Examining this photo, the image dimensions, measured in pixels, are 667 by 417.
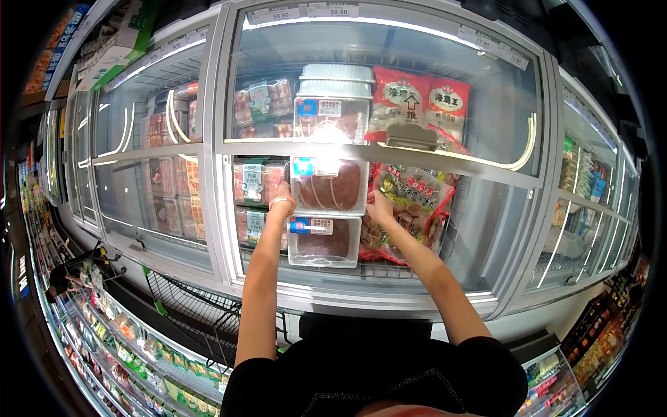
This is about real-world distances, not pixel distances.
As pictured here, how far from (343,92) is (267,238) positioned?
0.444 metres

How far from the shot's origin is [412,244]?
439mm

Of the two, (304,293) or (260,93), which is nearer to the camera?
(304,293)

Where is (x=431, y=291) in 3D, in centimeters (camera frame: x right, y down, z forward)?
(20.0, 16.3, 36.2)

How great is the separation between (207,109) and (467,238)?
2.513ft

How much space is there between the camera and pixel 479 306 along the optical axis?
1.419ft

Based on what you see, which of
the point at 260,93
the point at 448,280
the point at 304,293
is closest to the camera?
the point at 448,280

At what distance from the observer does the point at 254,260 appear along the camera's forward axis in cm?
39.3

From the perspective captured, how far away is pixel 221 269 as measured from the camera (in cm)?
44.0

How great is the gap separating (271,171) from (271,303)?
412 millimetres

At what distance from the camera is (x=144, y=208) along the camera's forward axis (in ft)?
2.362

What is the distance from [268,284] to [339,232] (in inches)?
13.38

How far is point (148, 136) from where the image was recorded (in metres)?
0.611

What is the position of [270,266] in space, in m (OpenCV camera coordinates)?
(-0.111, 0.109, 0.384)

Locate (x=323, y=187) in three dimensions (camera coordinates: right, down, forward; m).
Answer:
(-0.018, -0.061, 0.614)

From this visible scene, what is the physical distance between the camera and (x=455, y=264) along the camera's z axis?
60.9 cm

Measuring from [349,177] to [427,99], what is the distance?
342 millimetres

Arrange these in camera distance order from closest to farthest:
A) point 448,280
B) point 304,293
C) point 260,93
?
point 448,280 → point 304,293 → point 260,93

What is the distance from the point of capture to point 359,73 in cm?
52.1

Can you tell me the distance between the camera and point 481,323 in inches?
9.05

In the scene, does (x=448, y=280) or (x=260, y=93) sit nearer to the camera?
(x=448, y=280)

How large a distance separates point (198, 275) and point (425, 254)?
54.6cm
